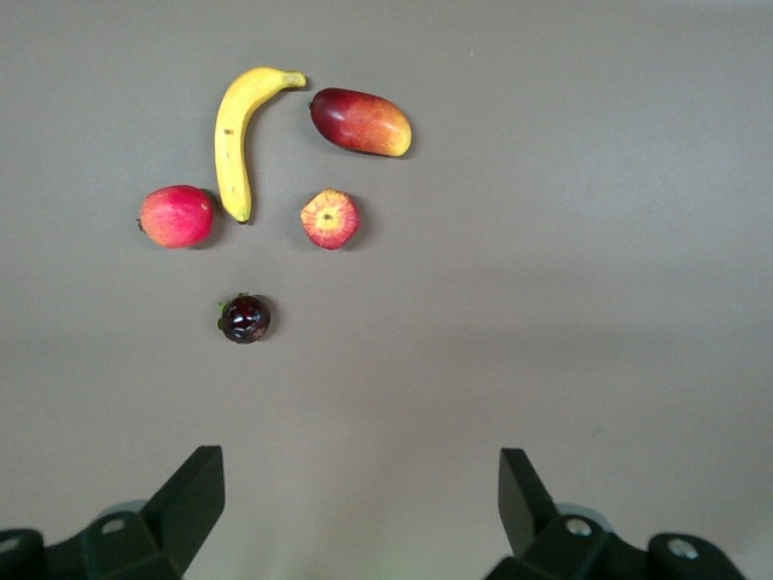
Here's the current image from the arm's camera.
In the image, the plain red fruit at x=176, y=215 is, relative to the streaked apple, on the left.
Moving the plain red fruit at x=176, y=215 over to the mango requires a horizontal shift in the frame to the right.
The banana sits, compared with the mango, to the left in the photo.
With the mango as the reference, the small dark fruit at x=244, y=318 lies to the left in the picture.
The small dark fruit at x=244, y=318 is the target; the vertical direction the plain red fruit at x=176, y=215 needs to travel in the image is down.
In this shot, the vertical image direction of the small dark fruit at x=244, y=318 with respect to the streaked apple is down.
